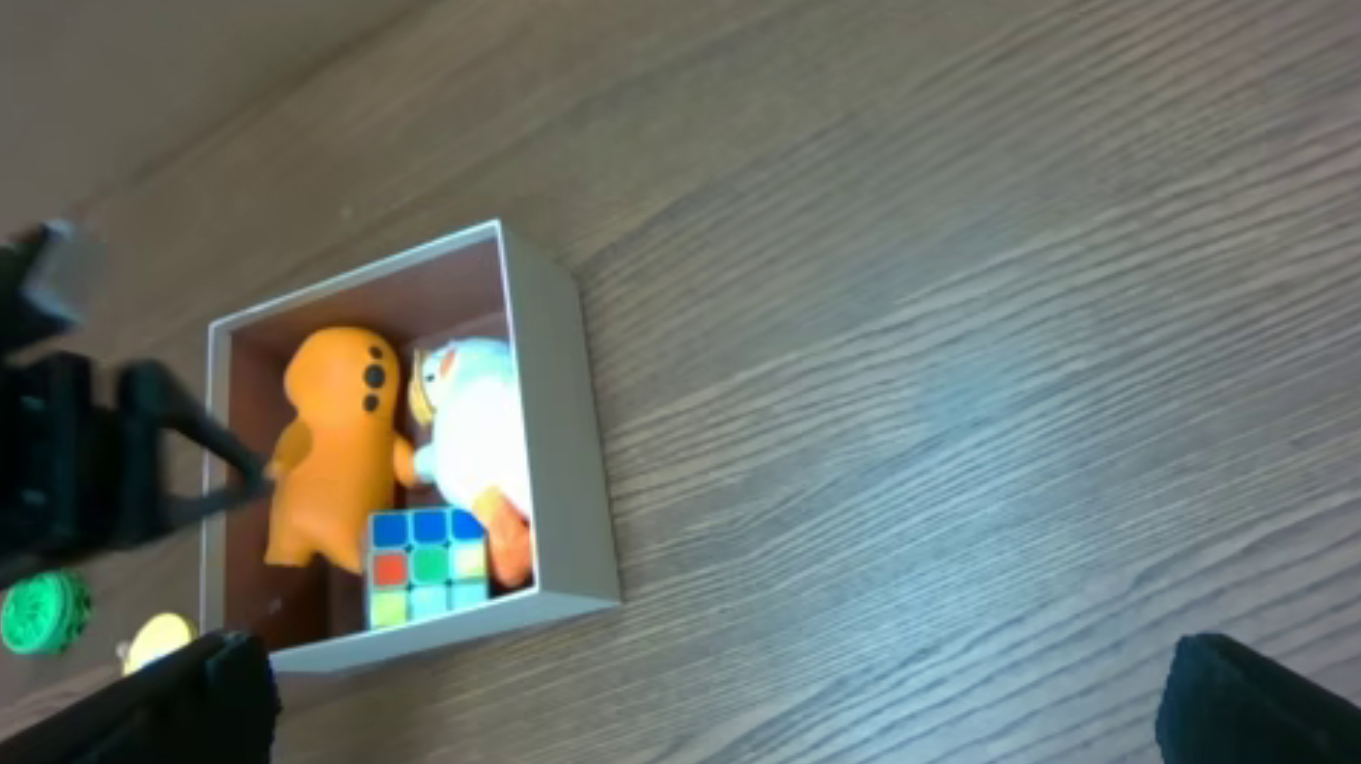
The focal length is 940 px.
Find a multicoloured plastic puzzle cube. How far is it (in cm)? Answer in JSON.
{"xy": [430, 577], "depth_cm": 47.1}
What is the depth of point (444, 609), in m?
0.465
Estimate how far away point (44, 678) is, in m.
0.613
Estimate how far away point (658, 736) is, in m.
0.465
